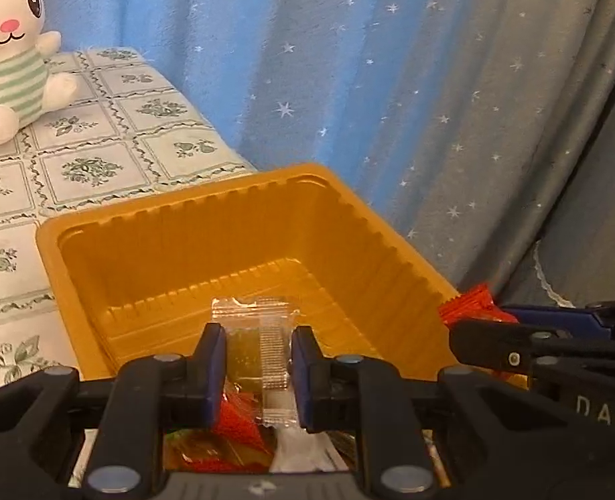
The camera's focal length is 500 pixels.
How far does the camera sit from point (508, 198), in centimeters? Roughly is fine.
approximately 108 cm
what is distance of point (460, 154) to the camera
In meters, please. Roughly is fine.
approximately 1.03 m
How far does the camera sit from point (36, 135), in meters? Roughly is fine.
approximately 0.42 m
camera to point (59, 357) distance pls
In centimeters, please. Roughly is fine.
approximately 27 cm
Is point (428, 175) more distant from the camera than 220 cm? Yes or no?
no
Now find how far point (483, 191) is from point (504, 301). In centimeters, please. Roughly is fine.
approximately 34 cm
